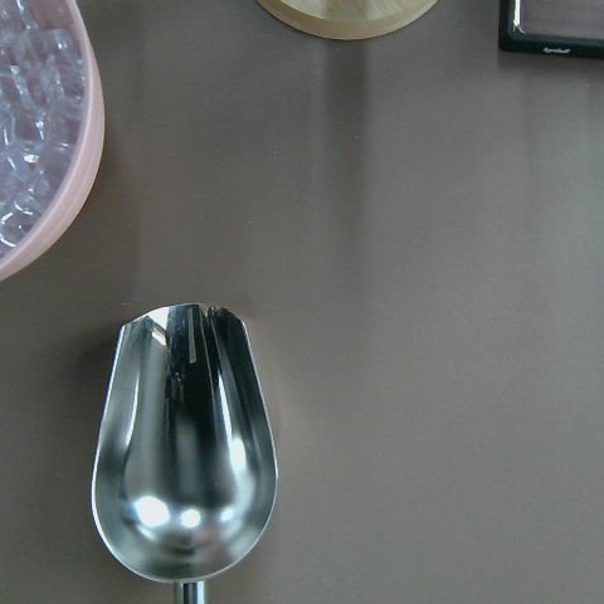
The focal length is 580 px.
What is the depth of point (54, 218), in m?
0.26
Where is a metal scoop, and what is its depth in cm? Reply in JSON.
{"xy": [186, 468], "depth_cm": 31.8}
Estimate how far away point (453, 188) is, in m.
0.36
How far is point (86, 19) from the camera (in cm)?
34.9
